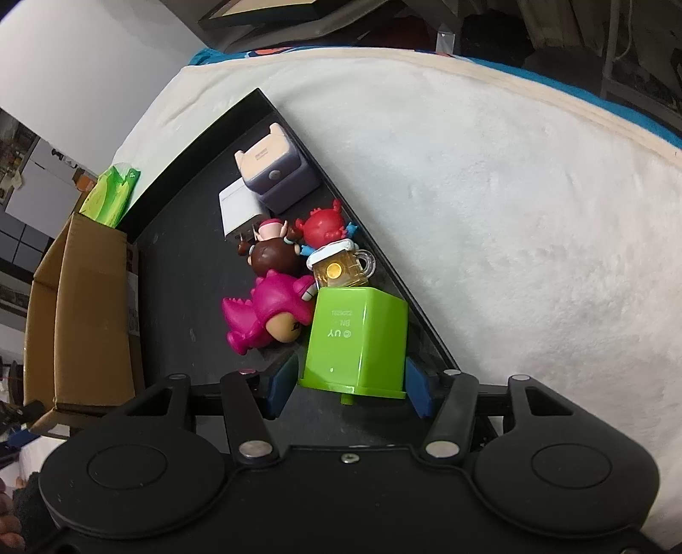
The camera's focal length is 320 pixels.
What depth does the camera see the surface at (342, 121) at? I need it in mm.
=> 235 millimeters
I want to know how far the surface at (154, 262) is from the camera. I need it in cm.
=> 28.7 centimeters
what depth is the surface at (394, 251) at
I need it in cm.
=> 18.5 centimeters
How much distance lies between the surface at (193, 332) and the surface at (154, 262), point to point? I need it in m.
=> 0.114 meters
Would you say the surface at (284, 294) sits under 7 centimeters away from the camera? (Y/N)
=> N
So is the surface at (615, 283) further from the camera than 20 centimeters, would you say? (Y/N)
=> N
